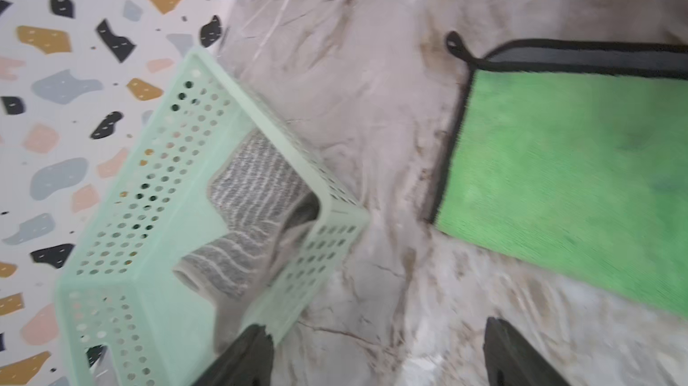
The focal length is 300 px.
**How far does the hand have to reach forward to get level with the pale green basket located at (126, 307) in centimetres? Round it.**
About 20 cm, forward only.

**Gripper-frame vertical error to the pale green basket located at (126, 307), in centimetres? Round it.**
You'd move 23 cm down.

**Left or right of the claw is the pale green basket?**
I'd say left.

